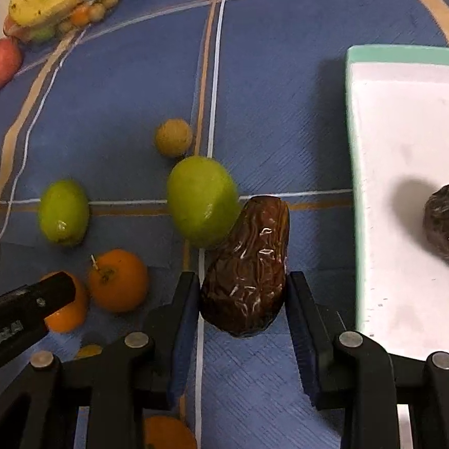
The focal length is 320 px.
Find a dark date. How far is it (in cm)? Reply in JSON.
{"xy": [241, 293], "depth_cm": 10.4}
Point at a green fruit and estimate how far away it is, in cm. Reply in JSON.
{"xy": [202, 193], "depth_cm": 15.6}
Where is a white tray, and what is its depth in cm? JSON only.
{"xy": [424, 93], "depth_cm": 18.1}
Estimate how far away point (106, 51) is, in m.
0.294
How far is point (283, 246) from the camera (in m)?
0.117
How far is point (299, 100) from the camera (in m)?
0.203
